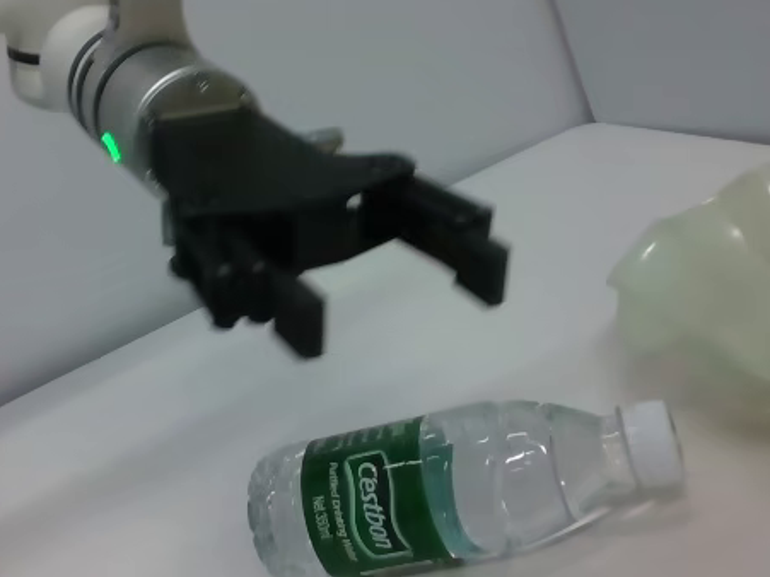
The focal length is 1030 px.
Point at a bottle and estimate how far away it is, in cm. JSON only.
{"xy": [460, 487], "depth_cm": 41.4}
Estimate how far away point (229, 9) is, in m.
0.86
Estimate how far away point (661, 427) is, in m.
0.41
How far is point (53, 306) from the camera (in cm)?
86.9
